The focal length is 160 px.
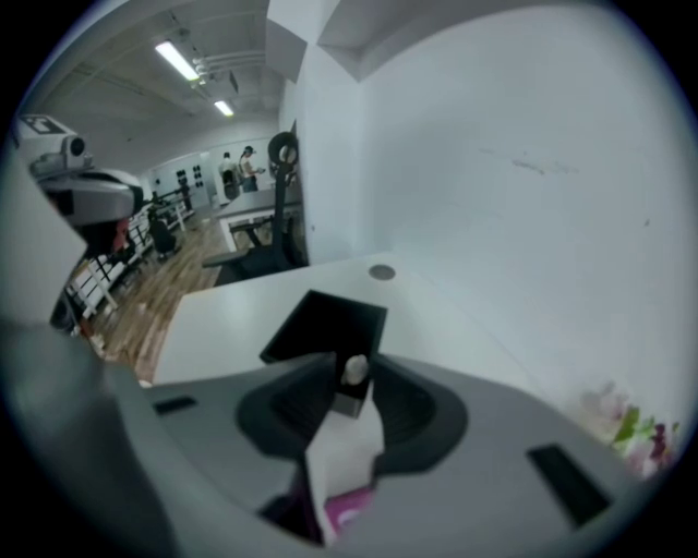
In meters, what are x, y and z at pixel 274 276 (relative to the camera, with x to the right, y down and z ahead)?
(-0.198, 0.007, 0.381)

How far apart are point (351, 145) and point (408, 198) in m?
0.366

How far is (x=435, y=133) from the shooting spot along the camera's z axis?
25.1 cm

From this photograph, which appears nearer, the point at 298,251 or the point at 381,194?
the point at 381,194

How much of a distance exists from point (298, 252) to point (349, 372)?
97.5cm

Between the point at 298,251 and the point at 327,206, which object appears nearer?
the point at 327,206

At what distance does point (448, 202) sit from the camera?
282 mm

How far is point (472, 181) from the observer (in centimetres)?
22.3

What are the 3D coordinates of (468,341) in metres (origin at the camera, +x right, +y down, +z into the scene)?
(0.203, 0.122, 0.246)

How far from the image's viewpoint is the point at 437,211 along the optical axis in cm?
31.4

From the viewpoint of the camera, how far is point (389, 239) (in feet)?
1.666

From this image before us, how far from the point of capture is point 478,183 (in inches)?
8.46

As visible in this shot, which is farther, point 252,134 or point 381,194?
point 252,134

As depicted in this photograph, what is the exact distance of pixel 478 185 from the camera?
21.6cm

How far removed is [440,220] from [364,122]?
1.516 feet

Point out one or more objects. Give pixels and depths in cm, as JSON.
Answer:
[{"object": "black square pen holder", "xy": [328, 322], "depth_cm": 18.9}]

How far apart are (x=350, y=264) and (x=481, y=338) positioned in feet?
1.122

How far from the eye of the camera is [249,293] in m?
0.329
